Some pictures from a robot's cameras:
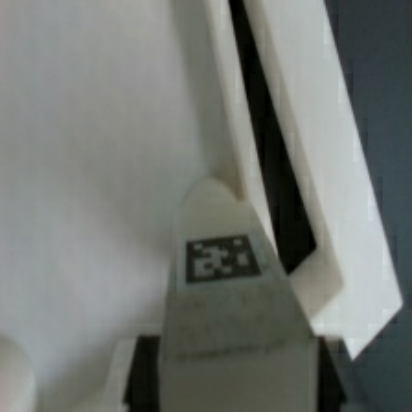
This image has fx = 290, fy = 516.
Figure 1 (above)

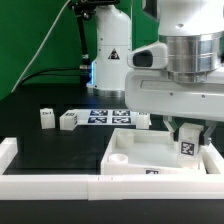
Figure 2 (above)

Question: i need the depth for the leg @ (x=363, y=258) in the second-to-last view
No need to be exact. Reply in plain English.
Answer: Roughly 126 mm from the viewpoint.

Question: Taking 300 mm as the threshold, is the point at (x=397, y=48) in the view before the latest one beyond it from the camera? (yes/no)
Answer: No.

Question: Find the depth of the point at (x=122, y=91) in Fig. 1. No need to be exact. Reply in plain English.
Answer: Approximately 132 mm.

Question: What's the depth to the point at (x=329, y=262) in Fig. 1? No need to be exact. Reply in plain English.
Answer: About 128 mm.

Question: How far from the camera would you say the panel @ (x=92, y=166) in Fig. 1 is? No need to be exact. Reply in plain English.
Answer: 136 mm, roughly.

